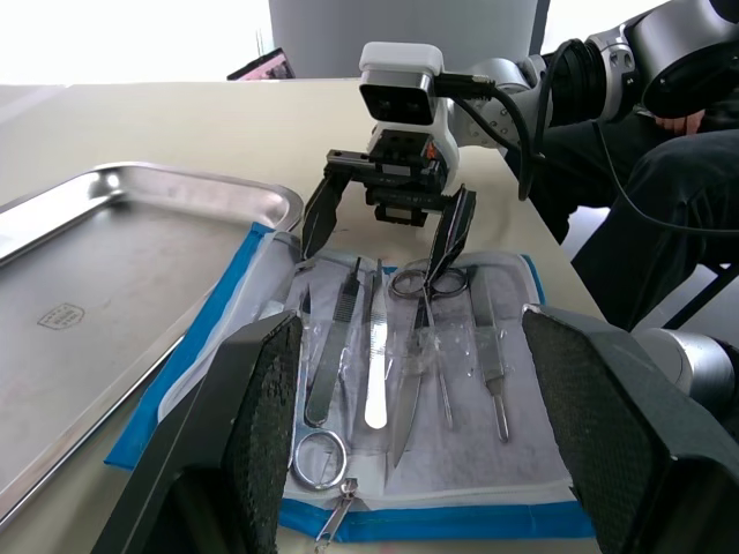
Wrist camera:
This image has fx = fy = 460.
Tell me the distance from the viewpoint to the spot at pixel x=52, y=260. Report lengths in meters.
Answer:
0.326
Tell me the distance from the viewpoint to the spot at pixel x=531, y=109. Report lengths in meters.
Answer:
0.322
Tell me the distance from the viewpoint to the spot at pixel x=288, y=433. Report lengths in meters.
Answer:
0.084
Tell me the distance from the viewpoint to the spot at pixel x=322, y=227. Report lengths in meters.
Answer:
0.286
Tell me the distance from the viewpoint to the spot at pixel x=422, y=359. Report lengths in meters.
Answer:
0.232
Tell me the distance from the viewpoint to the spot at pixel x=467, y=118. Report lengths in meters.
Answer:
0.313
